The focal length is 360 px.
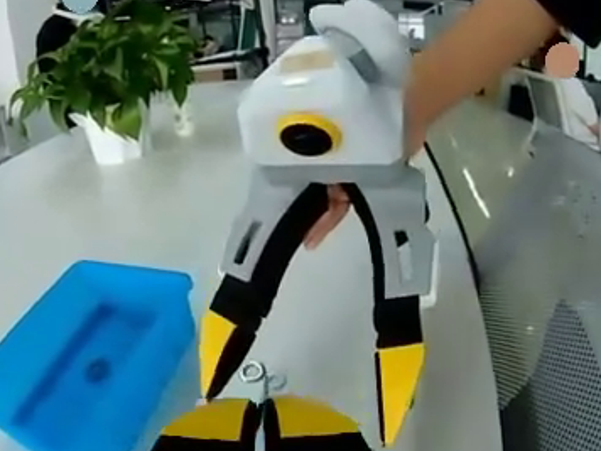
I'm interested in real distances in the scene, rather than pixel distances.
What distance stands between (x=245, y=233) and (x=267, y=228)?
0.01 meters

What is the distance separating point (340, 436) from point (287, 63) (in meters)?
0.14

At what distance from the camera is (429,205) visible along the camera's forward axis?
1.482 feet

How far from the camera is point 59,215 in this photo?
47.1 cm

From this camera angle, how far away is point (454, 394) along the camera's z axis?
211 millimetres

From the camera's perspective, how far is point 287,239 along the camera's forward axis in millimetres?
196

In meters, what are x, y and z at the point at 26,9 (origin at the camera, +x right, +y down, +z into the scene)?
(-2.220, -1.890, 1.910)

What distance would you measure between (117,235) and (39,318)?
203 mm

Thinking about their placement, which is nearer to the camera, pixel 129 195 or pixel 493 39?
pixel 493 39

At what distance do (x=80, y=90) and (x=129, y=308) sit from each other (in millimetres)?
446

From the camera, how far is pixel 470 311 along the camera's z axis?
28.0 cm

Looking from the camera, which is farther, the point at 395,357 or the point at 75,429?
the point at 75,429

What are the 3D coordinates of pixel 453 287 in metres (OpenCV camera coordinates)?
(0.144, 0.057, 0.309)

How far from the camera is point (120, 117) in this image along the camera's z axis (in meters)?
0.55

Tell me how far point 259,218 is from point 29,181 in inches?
29.34

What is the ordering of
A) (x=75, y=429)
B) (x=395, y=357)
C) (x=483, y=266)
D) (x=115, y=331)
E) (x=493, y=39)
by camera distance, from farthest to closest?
(x=483, y=266) > (x=115, y=331) > (x=493, y=39) > (x=75, y=429) > (x=395, y=357)

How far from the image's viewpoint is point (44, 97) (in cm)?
49.3

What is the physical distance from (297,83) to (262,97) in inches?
0.63

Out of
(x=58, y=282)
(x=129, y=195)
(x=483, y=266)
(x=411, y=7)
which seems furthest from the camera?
(x=411, y=7)

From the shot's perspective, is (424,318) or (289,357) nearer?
(289,357)

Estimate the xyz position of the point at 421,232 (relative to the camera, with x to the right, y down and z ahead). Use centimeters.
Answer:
(5.8, 0.3, 16.5)

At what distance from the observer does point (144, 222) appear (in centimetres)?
43.8

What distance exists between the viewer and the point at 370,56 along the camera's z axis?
139mm
